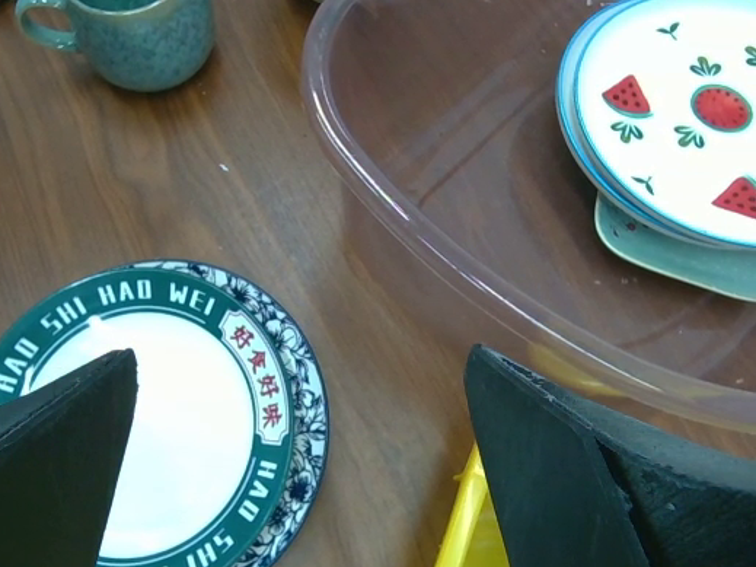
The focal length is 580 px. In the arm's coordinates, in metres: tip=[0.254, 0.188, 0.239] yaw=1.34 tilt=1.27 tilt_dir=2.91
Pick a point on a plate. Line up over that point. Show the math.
Plate: at (226, 363)
Going straight down, the gripper lands at: (307, 456)
Gap right in the image ≈ -0.050 m
Gap up in the image ≈ 0.057 m
Image right, in the arm's axes = (cos(yaw), sin(yaw)) = (cos(1.34), sin(1.34)) = (0.229, 0.973)
Image up, in the arm's axes = (-sin(yaw), cos(yaw)) = (-0.973, 0.229)
Move = gap right × image right + gap up × image up = -0.050 × (0.229, 0.973) + 0.057 × (-0.973, 0.229) = (-0.067, -0.036) m
New position = tip + move = (0.254, 0.188) + (-0.067, -0.036) = (0.187, 0.152) m
Length of the move = √((-0.067)² + (-0.036)²) = 0.076 m
Already lined up (within 0.02 m)? 0.076 ≥ 0.02, so no
